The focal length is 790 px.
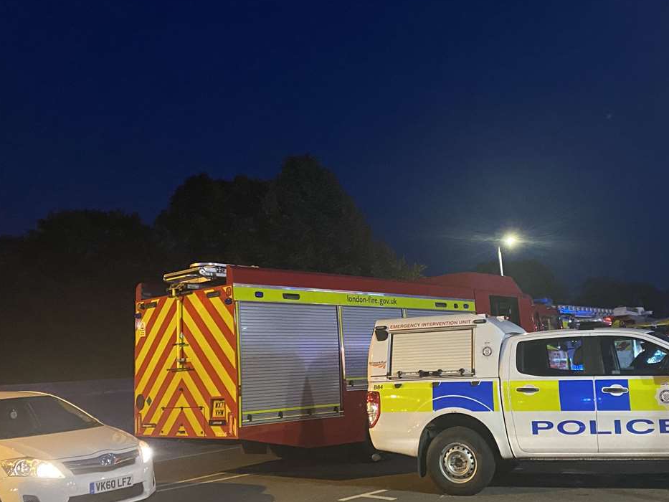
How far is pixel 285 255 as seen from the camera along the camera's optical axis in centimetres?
2910

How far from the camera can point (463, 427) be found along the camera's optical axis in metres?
8.91

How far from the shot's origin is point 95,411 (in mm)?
18883

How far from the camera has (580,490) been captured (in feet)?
28.5

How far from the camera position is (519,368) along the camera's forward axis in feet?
28.7

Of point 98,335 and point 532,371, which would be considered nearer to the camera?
point 532,371

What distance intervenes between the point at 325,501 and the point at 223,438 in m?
2.06

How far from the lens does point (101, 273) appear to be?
2935 centimetres

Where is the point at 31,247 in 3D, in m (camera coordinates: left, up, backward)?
(10.95, 0.09, -29.25)

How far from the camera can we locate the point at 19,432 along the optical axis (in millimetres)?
8517

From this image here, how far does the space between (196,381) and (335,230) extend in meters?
19.5

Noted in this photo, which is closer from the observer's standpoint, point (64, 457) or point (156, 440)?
point (64, 457)

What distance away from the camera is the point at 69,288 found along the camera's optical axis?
28.4 meters

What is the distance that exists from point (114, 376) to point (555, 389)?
21860 mm

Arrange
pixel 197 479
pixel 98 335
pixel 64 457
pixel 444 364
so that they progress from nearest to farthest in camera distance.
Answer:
pixel 64 457 < pixel 444 364 < pixel 197 479 < pixel 98 335

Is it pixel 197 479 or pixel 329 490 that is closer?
pixel 329 490

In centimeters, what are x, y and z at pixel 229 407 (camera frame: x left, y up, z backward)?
(137, -206, -1034)

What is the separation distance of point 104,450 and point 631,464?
6337mm

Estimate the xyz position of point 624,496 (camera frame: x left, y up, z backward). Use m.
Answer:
(-3.13, -2.65, -8.19)

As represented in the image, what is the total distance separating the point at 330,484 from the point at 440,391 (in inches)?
89.4

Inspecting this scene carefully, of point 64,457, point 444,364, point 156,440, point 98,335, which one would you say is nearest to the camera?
point 64,457

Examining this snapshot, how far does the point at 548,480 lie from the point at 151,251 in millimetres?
23704

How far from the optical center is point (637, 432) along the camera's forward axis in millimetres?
8025
